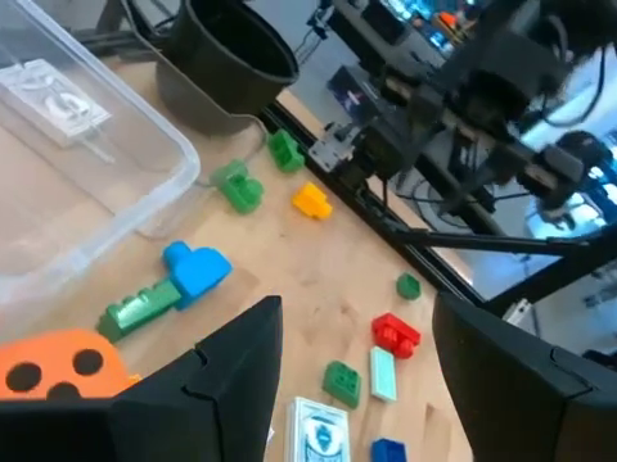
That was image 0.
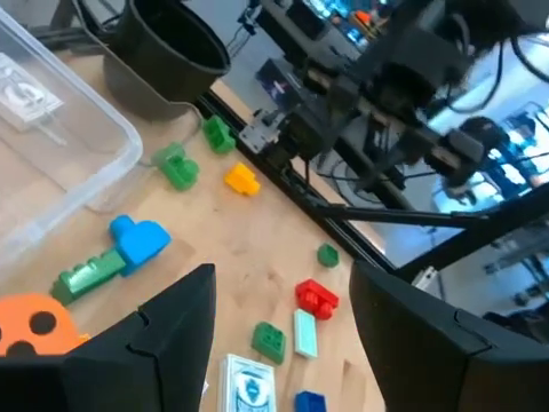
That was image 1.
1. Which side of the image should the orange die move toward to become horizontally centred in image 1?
Right.
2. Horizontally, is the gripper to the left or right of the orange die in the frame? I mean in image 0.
Right.
